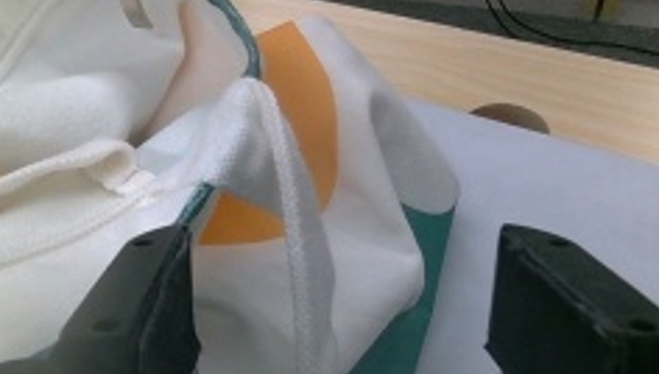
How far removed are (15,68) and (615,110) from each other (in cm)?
31.0

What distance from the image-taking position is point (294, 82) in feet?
0.745

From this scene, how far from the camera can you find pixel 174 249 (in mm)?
85

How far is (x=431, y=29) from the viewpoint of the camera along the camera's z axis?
428 mm

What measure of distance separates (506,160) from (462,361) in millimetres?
114

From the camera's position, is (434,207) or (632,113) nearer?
(434,207)

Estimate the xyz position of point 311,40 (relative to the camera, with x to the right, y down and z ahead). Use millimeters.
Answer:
(-8, -58, 245)

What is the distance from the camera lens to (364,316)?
180 millimetres

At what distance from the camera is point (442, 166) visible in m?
0.264

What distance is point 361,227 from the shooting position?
0.196 meters

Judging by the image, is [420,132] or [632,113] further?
[632,113]

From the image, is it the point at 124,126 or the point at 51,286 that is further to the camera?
the point at 124,126

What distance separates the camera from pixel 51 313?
0.311 ft

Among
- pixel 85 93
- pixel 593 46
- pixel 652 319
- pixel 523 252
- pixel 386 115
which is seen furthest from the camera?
pixel 593 46

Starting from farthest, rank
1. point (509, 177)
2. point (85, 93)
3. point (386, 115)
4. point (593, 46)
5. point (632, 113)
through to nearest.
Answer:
point (593, 46) → point (632, 113) → point (509, 177) → point (386, 115) → point (85, 93)

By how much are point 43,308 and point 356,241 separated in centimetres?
11.3

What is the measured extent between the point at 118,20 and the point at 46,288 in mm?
131

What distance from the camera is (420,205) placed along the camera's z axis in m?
0.252

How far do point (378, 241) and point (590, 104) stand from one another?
0.732 ft

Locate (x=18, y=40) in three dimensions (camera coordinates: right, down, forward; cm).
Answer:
(-10.4, -4.9, 20.0)

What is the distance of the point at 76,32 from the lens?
0.202m

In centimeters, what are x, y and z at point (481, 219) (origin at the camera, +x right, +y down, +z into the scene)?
(7.1, 1.5, 28.9)

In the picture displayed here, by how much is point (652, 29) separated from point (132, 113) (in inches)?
59.86
